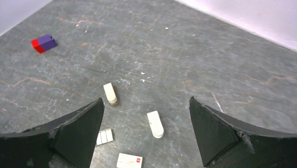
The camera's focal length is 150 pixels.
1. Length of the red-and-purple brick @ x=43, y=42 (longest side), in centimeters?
I'd guess 6.6 centimeters.
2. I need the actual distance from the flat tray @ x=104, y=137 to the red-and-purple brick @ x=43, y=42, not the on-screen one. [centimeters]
I get 35.7 centimeters.
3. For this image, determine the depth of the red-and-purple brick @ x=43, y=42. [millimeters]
It's roughly 473 millimeters from the lens.
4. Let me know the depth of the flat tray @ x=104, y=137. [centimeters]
That's 37.3 centimeters.
